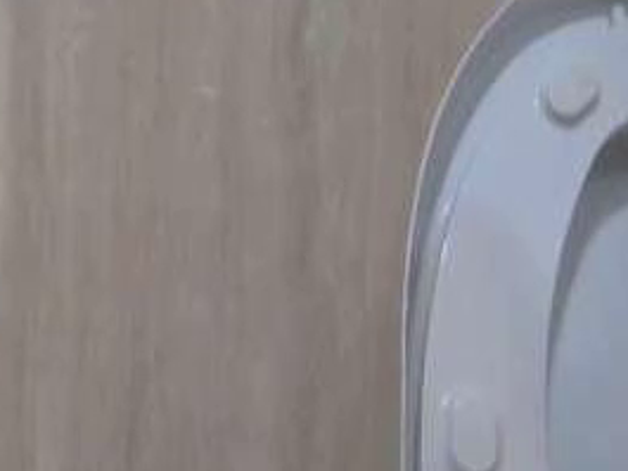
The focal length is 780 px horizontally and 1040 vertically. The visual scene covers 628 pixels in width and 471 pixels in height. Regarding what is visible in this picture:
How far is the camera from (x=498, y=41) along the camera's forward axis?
1.953 feet

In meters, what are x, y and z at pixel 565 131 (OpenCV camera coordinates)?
(0.171, -0.053, 0.576)

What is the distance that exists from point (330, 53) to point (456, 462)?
1.492 feet

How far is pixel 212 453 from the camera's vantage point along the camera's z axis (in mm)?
803

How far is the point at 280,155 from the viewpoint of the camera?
33.25 inches

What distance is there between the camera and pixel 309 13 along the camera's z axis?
2.811 ft

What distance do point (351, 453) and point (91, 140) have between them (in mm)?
381

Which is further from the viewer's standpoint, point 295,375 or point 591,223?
point 295,375

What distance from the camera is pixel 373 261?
84.9cm

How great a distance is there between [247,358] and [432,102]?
0.29m

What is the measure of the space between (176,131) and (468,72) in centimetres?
36.4

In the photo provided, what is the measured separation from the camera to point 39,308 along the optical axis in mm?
804

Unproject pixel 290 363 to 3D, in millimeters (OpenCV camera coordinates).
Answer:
(-29, 103, 826)

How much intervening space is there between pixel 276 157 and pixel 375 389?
0.22 m

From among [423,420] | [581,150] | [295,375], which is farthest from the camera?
[295,375]

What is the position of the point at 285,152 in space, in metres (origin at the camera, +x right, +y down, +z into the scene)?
(-0.036, -0.067, 0.845)

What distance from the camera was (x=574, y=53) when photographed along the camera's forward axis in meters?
0.61

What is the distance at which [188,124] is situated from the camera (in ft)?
2.74

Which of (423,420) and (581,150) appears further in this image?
(581,150)

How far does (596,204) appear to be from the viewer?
0.59 meters

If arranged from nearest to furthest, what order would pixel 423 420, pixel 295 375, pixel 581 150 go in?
pixel 423 420 → pixel 581 150 → pixel 295 375

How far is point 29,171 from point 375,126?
37.9 centimetres
